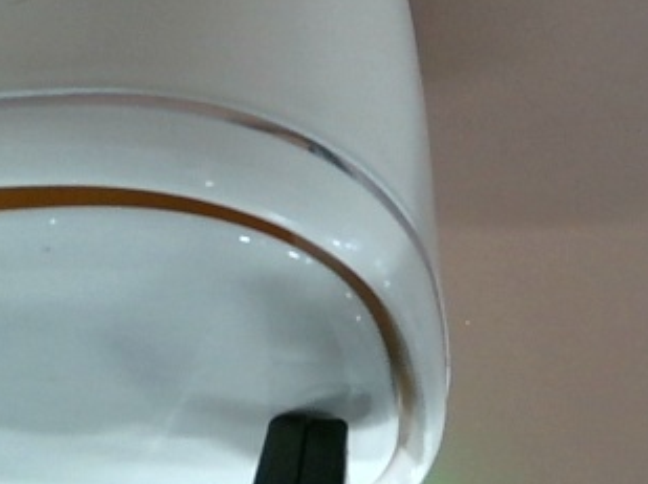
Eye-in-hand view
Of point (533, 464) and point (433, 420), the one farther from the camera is point (533, 464).
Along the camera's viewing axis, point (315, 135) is 13.0 centimeters out.
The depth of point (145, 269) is 12.8 centimeters.
